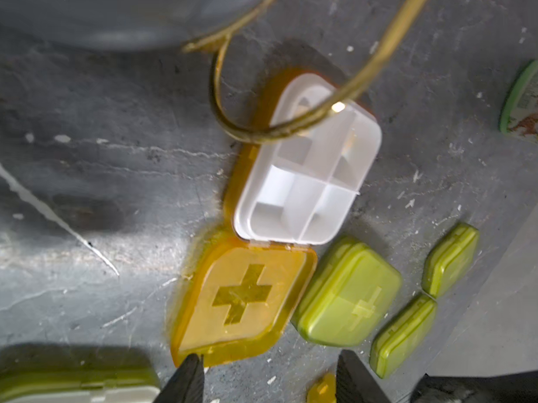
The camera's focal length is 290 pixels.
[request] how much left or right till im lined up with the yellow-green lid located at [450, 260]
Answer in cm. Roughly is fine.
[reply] Something like 19cm right.
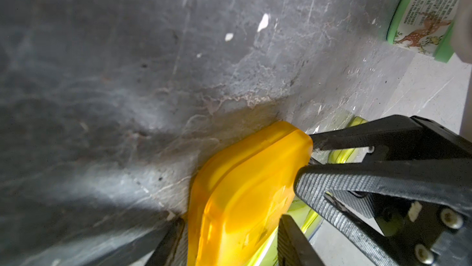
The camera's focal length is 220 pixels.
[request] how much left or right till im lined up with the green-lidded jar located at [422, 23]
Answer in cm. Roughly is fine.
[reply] Something like 16cm right.
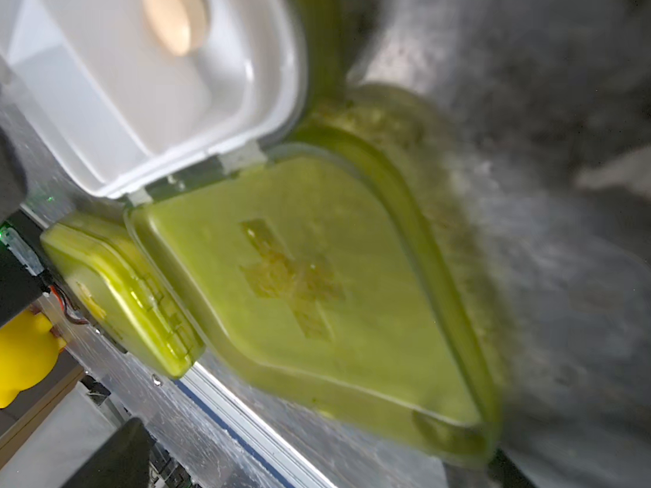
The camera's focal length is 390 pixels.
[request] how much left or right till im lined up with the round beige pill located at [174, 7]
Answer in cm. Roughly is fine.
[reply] Something like 2cm left.
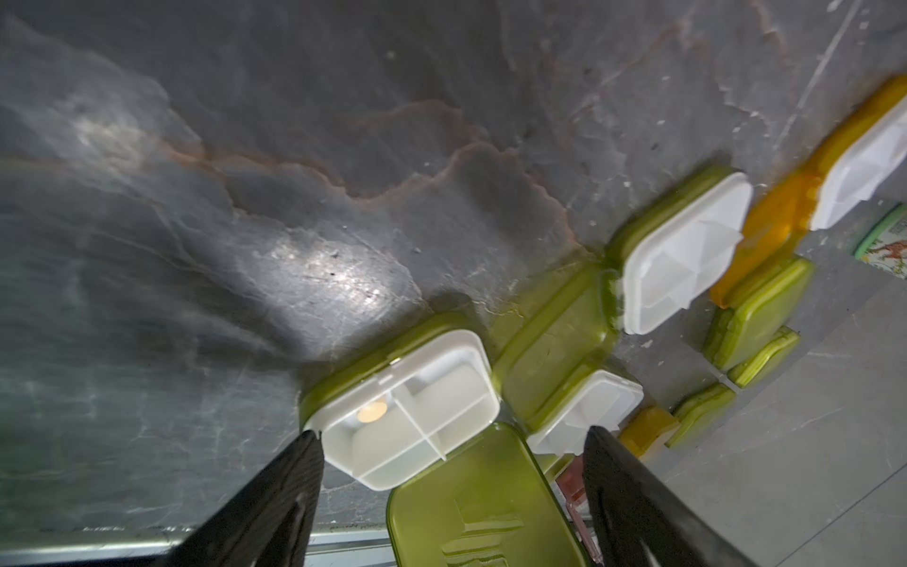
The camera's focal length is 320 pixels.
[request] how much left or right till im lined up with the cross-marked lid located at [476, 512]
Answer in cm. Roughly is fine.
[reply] Something like 1cm right.
